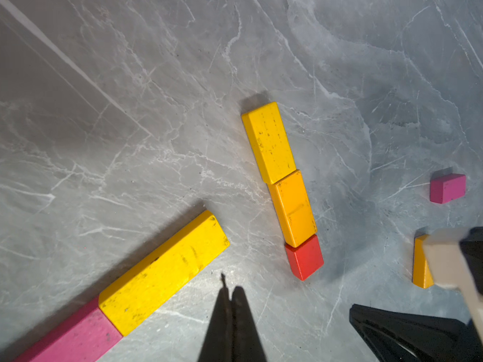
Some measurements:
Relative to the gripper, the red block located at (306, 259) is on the right.
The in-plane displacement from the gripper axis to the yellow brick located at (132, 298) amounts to 6.8 cm left and 5.9 cm down.
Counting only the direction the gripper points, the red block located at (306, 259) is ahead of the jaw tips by 10.2 cm.
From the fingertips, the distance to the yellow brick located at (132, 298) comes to 10.0 cm.
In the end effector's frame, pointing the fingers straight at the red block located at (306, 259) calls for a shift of 6.8 cm right and 8.9 cm down.
